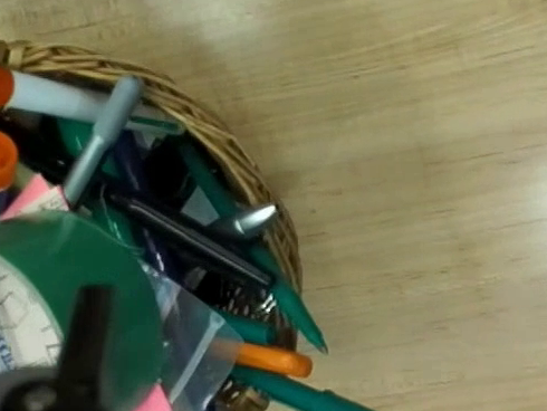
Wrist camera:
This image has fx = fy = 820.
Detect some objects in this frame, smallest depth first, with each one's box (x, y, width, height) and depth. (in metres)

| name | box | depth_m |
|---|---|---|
| gray pen | [63, 76, 81, 133] | 0.268 |
| green pen | [176, 140, 152, 212] | 0.273 |
| gray pen | [208, 203, 70, 37] | 0.281 |
| black pen | [99, 179, 175, 110] | 0.288 |
| orange pen | [236, 343, 77, 34] | 0.289 |
| green pen | [217, 308, 60, 38] | 0.290 |
| pink paper | [0, 174, 69, 46] | 0.297 |

